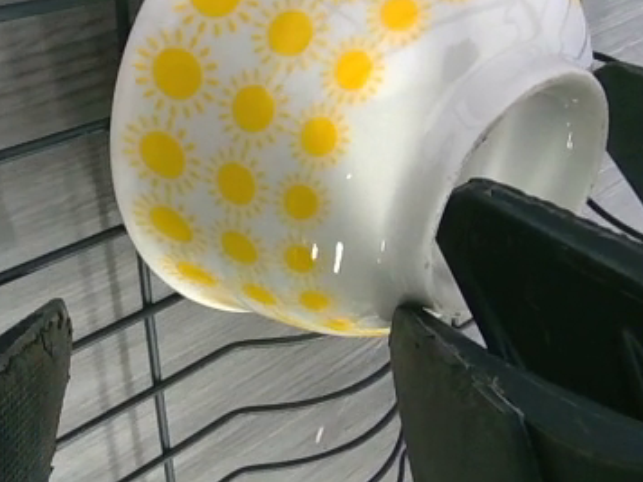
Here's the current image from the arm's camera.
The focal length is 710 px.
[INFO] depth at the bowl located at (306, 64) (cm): 12.0
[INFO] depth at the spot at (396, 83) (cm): 11.9
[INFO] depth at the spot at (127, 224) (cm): 14.8
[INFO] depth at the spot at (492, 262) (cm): 12.6
